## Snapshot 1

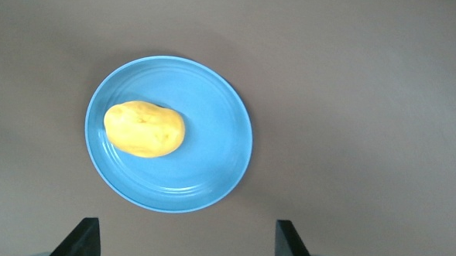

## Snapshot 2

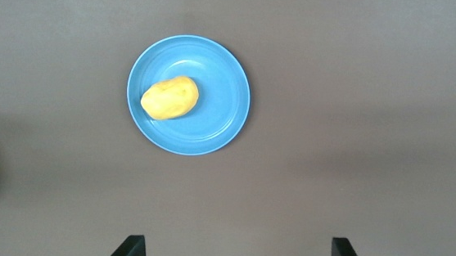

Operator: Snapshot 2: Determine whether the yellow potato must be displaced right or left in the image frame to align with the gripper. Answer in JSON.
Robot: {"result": "right"}
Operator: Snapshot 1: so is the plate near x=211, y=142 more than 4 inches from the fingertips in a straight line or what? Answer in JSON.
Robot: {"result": true}
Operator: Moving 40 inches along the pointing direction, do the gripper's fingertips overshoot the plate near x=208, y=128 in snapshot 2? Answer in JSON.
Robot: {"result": true}
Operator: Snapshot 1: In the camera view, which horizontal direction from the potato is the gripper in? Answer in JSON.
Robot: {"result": "right"}
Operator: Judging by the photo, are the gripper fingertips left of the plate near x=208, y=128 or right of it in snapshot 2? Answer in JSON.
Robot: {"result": "right"}
